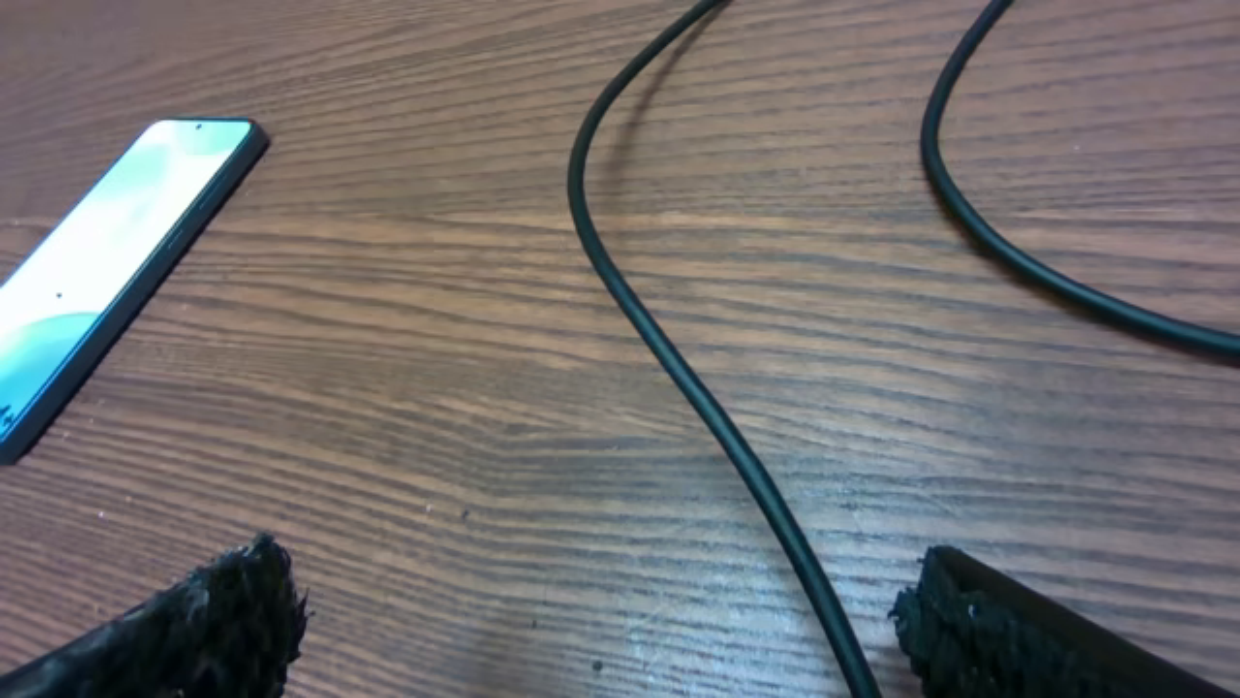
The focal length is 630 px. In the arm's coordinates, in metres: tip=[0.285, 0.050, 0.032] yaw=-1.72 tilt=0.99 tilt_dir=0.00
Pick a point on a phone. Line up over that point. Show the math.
Phone: pixel (88, 278)
Where the gripper would land: (663, 620)
Offset right in the picture ~ -0.219 m
Offset up in the picture ~ 0.126 m
Picture right, in the arm's axes = (cos(yaw), sin(yaw)) = (cos(-1.72), sin(-1.72)) = (-0.149, -0.989)
Picture up, in the arm's axes = (-sin(yaw), cos(yaw)) = (0.989, -0.149)
Move = offset right * picture right + offset up * picture up = -0.219 * (-0.149, -0.989) + 0.126 * (0.989, -0.149) = (0.157, 0.198) m
Goal = tip + move = (0.285, 0.050) + (0.157, 0.198) = (0.442, 0.248) m
Distance to move = sqrt(0.157**2 + 0.198**2) = 0.253 m
Already lined up (within 0.02 m)? 0.253 >= 0.02, so no
